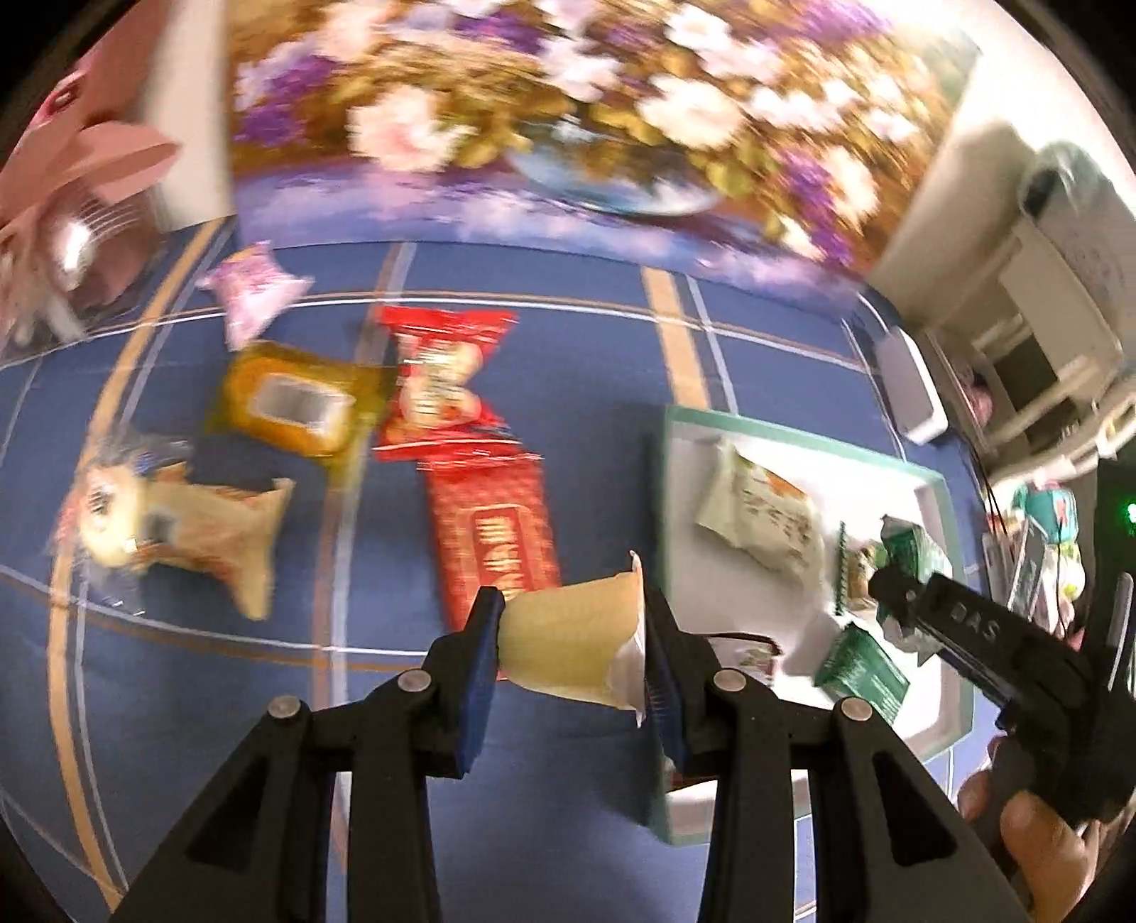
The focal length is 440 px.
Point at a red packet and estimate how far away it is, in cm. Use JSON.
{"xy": [487, 501], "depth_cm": 21.3}
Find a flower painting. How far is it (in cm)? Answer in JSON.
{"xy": [703, 129], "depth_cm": 22.9}
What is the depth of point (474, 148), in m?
0.236
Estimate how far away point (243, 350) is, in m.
0.193
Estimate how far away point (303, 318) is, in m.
0.245
